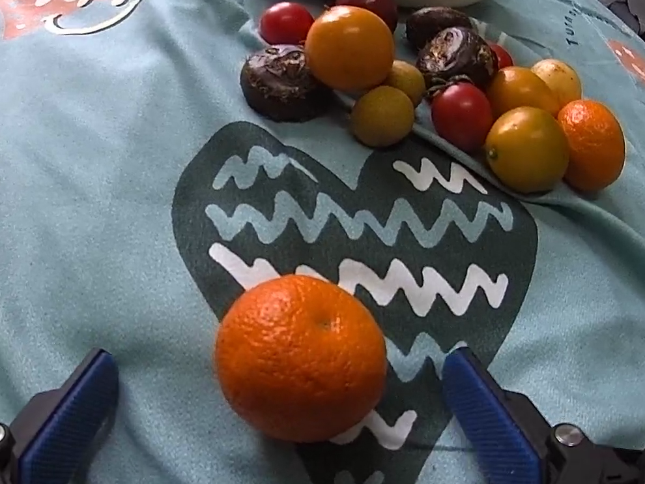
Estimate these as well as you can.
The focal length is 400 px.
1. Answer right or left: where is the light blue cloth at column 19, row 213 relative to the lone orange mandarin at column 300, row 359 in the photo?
left
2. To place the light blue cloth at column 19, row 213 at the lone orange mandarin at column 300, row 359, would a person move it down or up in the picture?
down
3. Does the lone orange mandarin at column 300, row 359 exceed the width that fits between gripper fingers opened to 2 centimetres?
yes
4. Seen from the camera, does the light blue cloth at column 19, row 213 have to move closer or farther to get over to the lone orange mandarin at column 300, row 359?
closer
